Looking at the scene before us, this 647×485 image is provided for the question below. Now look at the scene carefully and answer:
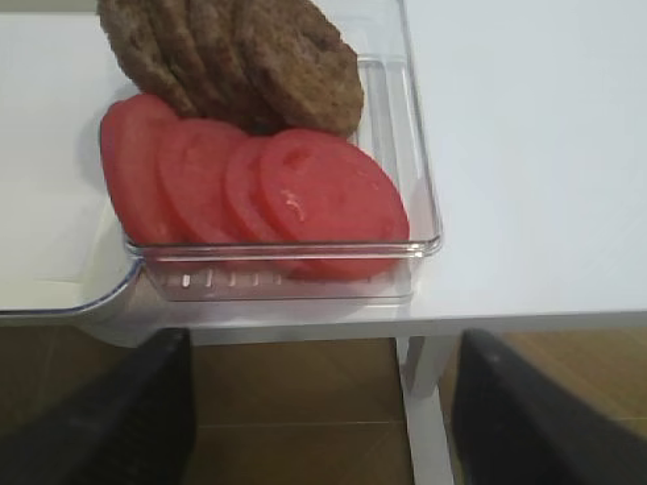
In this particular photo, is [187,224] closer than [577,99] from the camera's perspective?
Yes

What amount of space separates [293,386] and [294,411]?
4.2cm

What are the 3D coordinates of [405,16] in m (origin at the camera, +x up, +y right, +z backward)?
(0.138, 0.050, -0.394)

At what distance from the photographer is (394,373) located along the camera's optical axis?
107.8 centimetres

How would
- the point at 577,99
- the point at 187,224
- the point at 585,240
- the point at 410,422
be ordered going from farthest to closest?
the point at 410,422
the point at 577,99
the point at 585,240
the point at 187,224

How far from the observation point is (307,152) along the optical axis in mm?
301

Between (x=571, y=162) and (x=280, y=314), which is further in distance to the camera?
(x=571, y=162)

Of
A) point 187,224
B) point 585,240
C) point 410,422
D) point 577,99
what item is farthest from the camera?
point 410,422

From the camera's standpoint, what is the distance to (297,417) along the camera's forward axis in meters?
1.051

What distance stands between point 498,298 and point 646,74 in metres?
0.195

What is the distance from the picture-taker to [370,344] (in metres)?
1.112

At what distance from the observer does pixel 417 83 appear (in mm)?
383

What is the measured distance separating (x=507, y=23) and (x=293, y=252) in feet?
0.825

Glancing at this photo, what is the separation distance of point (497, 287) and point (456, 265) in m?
0.022

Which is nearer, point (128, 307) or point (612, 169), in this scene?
point (128, 307)

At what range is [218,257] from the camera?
26.8 cm

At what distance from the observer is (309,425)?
1043mm

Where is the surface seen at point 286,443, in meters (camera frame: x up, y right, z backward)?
(-0.321, -0.059, -1.029)

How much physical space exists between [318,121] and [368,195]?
46 mm

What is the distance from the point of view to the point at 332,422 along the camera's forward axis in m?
1.041

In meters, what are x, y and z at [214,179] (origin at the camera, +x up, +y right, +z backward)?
(0.029, -0.050, -0.294)

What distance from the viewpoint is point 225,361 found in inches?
43.58

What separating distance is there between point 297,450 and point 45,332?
1.621ft
